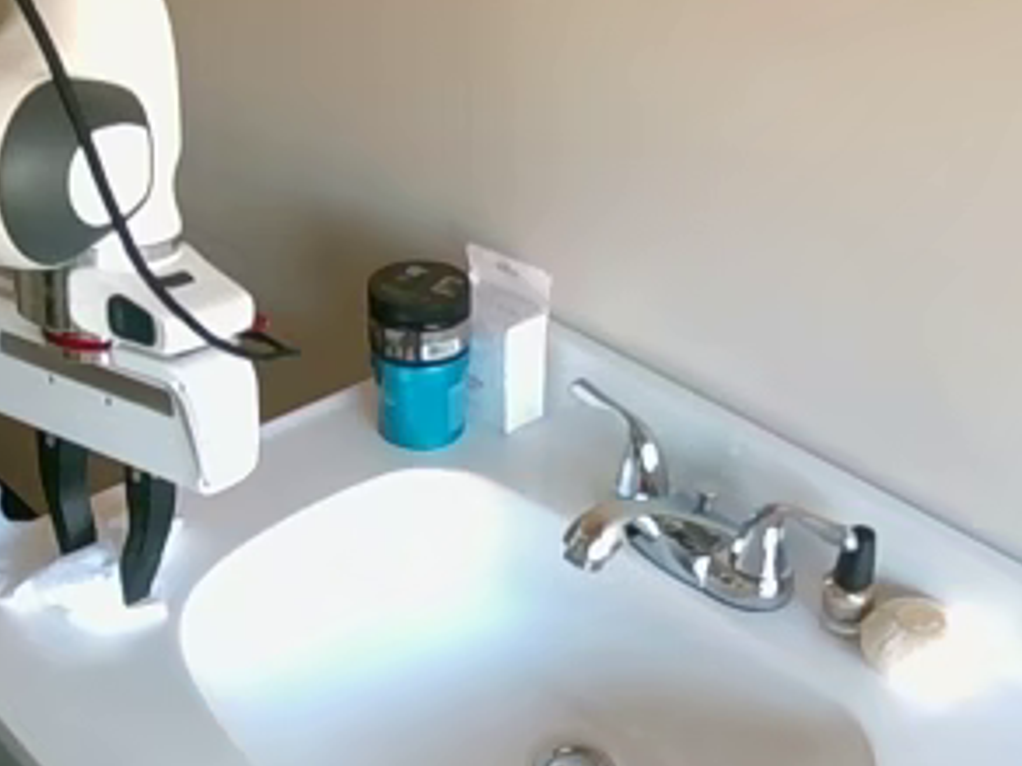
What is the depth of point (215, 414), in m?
0.718
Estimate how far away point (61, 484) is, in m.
0.810
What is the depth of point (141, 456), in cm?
75.1
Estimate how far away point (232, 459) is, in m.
0.735
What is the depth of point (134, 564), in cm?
79.6
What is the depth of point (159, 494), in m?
0.777
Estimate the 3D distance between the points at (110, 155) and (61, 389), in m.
0.182
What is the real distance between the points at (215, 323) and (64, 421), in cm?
12.8
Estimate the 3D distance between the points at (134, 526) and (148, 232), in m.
0.171
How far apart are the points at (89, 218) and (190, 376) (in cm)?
10.4
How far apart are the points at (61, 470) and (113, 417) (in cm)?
7.5
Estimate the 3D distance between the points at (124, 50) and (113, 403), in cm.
18.9
